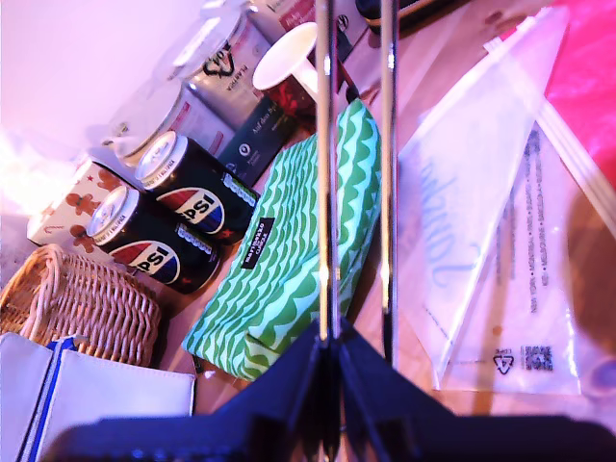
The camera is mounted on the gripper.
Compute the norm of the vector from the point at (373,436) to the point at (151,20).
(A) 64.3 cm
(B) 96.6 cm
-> A
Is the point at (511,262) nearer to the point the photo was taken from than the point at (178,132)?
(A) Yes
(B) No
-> A
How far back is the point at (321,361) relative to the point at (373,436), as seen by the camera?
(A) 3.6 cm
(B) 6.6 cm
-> A
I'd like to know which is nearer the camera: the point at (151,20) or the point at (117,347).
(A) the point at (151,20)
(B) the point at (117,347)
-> B
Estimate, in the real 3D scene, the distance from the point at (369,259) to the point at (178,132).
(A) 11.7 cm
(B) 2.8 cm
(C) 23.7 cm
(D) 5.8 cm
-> C
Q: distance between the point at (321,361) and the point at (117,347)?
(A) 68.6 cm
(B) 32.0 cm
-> B
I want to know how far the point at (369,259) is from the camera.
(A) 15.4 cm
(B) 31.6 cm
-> B
